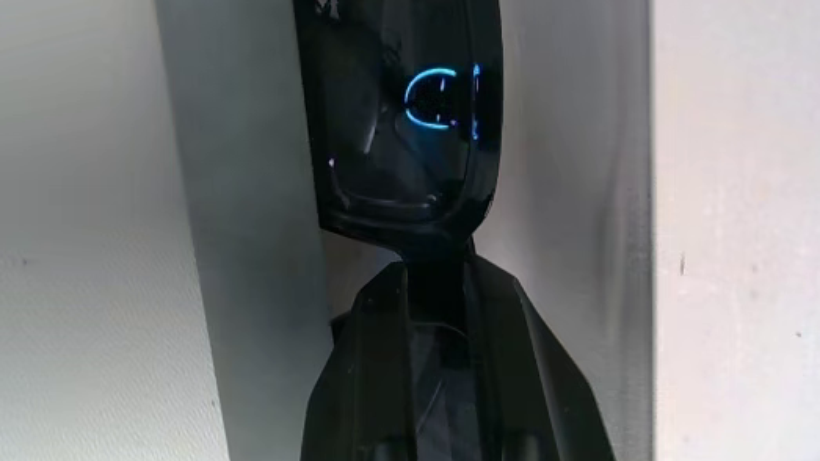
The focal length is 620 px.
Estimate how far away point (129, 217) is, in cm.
13.5
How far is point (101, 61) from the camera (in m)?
0.127
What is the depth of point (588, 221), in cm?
17.7
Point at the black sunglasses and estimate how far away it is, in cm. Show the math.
Location: (403, 77)
Edge pixels: (303, 82), (502, 59)
Size in the image = √((502 - 303)² + (82 - 59)²) = 200 px
Real size ≈ 4.0 cm
Depth = focal length · real size / size in the image = 620 · 4.0 / 200 = 12.4 cm
